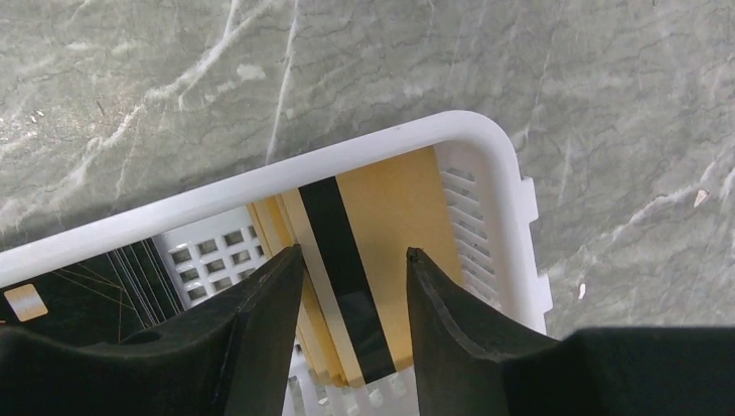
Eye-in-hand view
pixel column 207, row 255 distance from lens (inches):
6.2
pixel column 192, row 50 depth (from camera) (inches):
5.6
pixel column 157, row 61 camera distance (inches):
5.5
pixel column 345, row 133 camera distance (inches):
6.3
farther of pixel column 591, row 2 and pixel column 15, row 150:
pixel column 591, row 2
